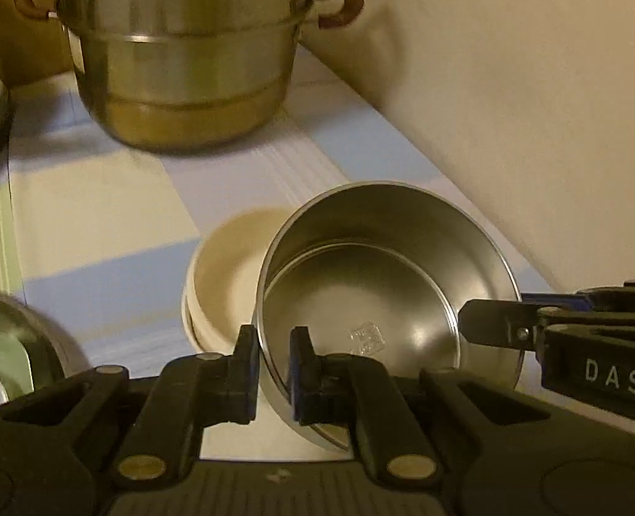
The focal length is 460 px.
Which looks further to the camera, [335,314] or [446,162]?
[446,162]

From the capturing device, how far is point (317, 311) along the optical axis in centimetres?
20.9

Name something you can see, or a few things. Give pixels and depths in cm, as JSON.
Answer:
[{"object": "lidded two-tier steamer pot", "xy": [191, 19], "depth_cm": 35.4}, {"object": "stainless steel bowl", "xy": [351, 309], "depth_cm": 21.4}, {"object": "table", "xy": [92, 216], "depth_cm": 40.1}]

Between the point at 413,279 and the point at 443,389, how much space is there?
0.132 metres

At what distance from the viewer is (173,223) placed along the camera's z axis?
1.361 feet

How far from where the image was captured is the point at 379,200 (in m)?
0.198

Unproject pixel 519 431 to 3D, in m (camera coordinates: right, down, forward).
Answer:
(0.035, 0.030, 0.069)

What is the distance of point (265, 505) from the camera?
55mm

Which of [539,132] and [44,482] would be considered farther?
[539,132]

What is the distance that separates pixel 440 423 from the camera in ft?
0.276

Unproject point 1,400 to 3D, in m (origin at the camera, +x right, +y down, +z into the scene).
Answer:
(-0.221, 0.107, 0.259)

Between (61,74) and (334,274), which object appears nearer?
(334,274)

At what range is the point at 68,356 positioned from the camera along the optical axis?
1.018 feet

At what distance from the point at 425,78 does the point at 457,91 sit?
0.053m

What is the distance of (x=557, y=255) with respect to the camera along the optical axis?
0.441 m

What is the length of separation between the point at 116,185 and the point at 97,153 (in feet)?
0.201

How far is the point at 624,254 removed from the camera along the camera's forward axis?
367mm
